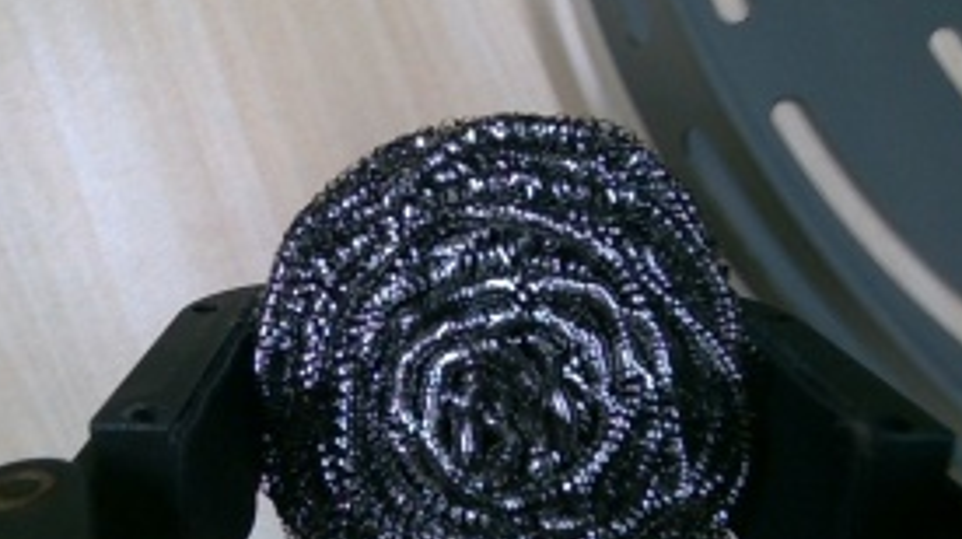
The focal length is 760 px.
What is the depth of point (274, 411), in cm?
8.2
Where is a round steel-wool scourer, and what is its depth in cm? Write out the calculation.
Pixel: (501, 344)
Edge pixels: (265, 392), (740, 371)
Size in pixels = √((740 − 265)² + (392 − 371)²) = 475 px
Actual size ≈ 5.0 cm
Depth = focal length × actual size ÷ size in pixels = 760 × 5.0 ÷ 475 = 8.0 cm
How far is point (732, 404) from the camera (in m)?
0.079
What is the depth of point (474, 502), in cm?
7.7
